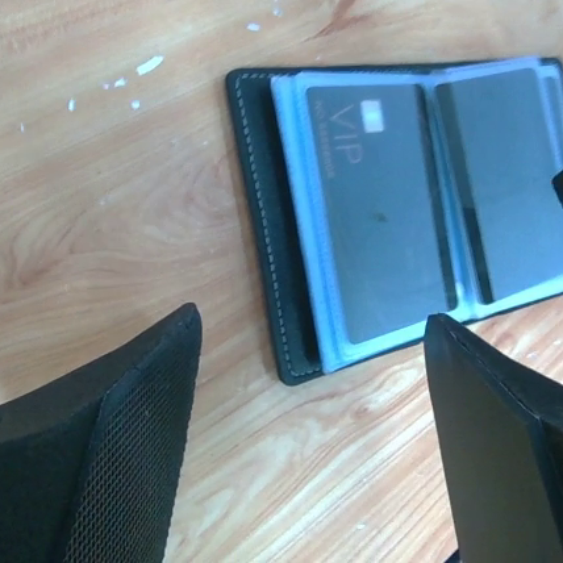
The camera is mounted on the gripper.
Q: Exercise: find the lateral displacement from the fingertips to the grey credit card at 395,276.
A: 3 cm right.
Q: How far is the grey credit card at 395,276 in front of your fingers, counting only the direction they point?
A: 4 cm.
